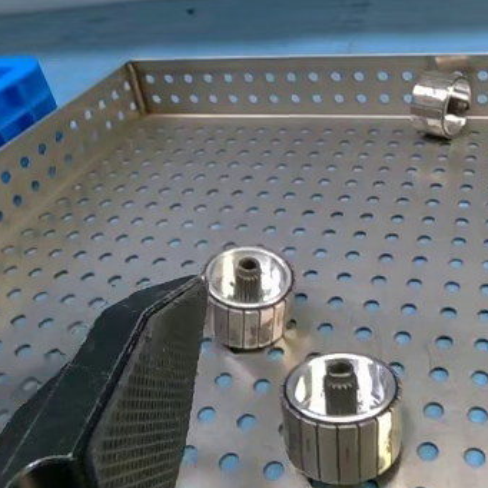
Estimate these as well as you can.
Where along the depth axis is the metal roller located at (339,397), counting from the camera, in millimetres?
157 mm.
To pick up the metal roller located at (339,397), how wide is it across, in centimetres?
3 cm.
